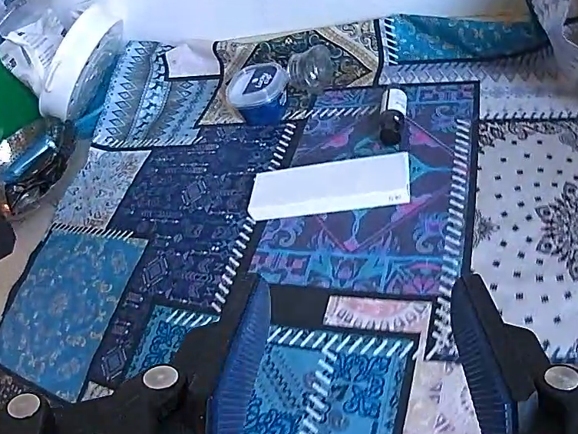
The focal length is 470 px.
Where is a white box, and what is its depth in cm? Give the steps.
Pixel: (375, 180)
Edges: (251, 195), (409, 177)
Size in the image = √((409 - 251)² + (195 - 177)²) = 159 px
Physical size ≈ 15.6 cm
Depth = focal length · physical size / size in the image = 470 · 15.6 / 159 = 46.1 cm
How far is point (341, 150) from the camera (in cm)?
50.0
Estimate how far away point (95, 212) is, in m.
0.532
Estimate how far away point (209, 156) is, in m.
0.549
